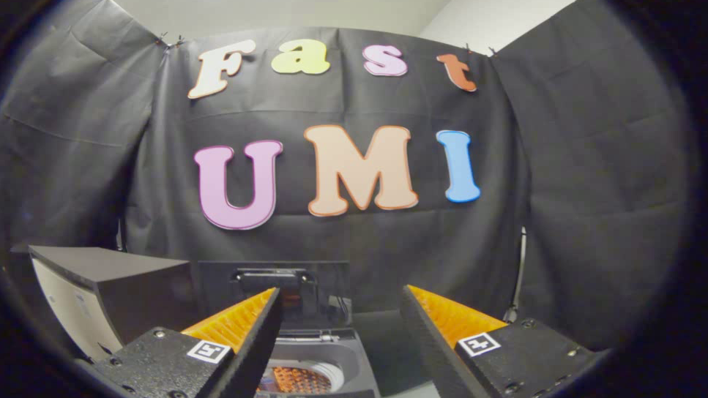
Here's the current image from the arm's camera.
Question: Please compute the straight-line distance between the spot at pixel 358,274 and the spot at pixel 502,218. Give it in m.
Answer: Somewhere around 0.598 m.

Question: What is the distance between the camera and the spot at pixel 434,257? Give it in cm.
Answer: It's about 74.3 cm away.

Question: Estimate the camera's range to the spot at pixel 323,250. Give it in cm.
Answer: I'd say 68.4 cm.

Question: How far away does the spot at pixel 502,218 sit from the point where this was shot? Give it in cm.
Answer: Depth: 80.1 cm.

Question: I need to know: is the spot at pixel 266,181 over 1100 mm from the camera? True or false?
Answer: False.

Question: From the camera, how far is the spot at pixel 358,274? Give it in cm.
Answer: Close to 69.3 cm.

